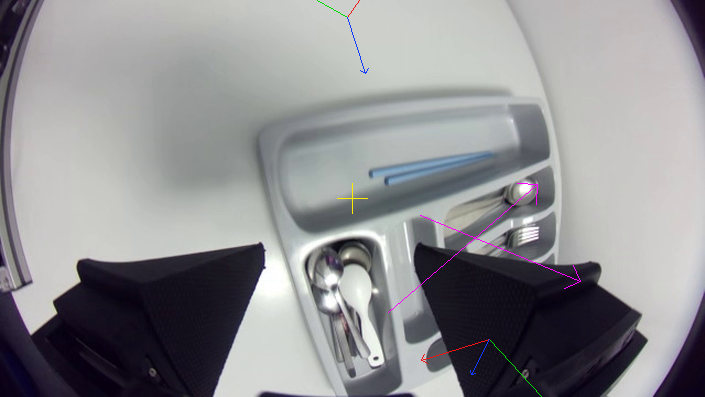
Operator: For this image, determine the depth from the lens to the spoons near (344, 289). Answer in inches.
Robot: approx. 7.9 in
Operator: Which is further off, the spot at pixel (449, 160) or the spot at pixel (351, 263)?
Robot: the spot at pixel (449, 160)
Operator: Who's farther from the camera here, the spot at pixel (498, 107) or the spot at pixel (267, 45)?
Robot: the spot at pixel (498, 107)
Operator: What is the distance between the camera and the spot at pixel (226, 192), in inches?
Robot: approx. 7.2 in
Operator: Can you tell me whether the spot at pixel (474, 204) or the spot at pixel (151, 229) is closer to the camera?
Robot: the spot at pixel (151, 229)
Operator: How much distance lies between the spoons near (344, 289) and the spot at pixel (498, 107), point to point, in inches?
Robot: approx. 10.1 in
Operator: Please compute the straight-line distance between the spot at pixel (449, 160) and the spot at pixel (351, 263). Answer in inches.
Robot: approx. 5.9 in
